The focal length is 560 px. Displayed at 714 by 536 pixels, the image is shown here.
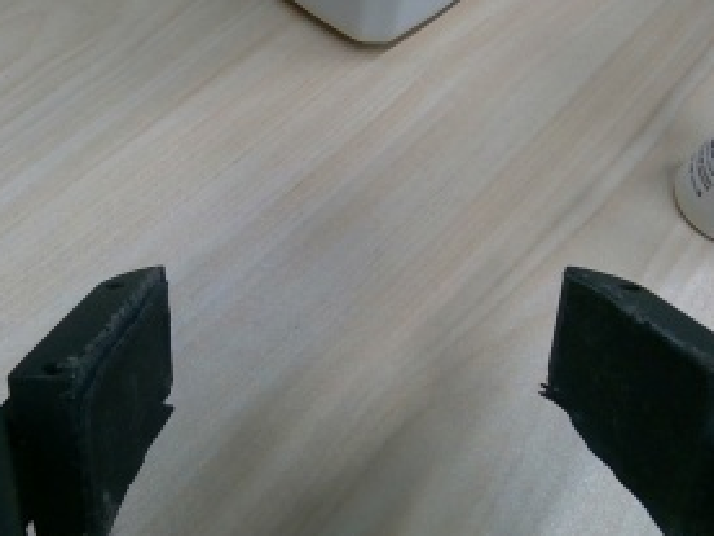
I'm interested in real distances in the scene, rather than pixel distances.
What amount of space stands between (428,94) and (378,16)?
1.08 inches

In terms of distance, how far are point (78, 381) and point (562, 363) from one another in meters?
0.077

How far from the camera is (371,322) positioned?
0.142 meters

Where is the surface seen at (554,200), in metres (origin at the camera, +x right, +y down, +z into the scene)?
(0.055, -0.019, 0.163)

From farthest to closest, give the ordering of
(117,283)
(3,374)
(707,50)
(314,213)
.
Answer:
1. (707,50)
2. (314,213)
3. (3,374)
4. (117,283)

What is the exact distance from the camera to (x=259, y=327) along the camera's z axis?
139 mm

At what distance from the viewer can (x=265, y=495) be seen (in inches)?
4.85

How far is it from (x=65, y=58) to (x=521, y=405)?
166 millimetres

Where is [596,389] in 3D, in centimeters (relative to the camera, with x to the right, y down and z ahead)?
(3.7, 1.9, 9.1)

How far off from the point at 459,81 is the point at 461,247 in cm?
5.8

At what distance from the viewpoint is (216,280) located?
14.3cm

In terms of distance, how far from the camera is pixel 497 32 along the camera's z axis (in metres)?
0.188

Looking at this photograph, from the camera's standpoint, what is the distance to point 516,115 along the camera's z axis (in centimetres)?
17.5

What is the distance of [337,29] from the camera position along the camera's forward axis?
0.597ft

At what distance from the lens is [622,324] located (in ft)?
0.280

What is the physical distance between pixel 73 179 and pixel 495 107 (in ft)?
0.414

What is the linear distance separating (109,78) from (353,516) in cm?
14.2

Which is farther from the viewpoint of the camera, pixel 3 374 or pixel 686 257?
pixel 686 257

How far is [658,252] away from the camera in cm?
15.9

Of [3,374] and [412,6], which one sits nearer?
[3,374]

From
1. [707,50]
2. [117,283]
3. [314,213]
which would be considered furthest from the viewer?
[707,50]

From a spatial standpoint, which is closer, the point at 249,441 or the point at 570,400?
the point at 570,400

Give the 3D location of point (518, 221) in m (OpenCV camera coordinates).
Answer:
(0.044, -0.013, 0.159)
